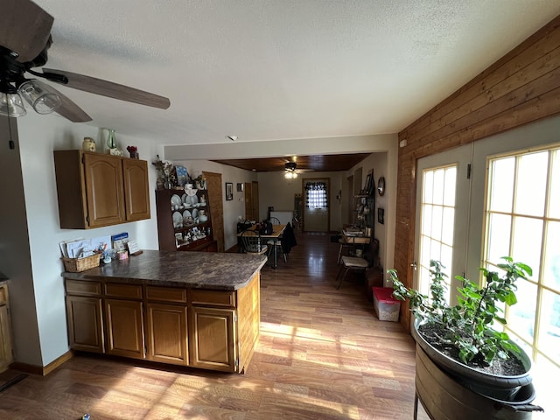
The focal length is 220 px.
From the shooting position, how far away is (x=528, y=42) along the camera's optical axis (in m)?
1.11

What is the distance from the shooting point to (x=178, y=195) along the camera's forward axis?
3799 millimetres

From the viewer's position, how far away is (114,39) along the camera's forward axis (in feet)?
3.51

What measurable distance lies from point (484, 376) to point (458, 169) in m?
1.37

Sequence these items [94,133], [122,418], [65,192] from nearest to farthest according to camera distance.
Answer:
[122,418], [65,192], [94,133]

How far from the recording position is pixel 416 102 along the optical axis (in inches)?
75.4

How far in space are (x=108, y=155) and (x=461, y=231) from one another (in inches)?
124

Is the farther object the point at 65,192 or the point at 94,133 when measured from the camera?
the point at 94,133

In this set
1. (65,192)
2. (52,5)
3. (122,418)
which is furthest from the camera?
(65,192)

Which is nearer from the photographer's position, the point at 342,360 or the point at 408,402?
the point at 408,402

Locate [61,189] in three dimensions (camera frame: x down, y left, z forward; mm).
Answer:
(-186, 1978, 2033)

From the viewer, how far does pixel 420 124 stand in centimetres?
231

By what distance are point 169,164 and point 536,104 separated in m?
3.73

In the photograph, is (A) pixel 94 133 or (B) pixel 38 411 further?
(A) pixel 94 133

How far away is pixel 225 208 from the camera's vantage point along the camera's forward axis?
5.76 metres

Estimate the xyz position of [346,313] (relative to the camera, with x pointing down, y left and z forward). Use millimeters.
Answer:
(1372, -886, 2969)

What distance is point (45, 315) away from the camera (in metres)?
2.01

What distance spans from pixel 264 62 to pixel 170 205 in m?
2.67

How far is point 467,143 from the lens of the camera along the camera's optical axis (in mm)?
1596

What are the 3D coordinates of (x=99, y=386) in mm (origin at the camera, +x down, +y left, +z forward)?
(1474, 1511, 1876)

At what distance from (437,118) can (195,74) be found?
6.61 feet

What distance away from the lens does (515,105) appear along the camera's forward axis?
3.92ft

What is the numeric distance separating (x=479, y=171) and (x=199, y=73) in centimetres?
191
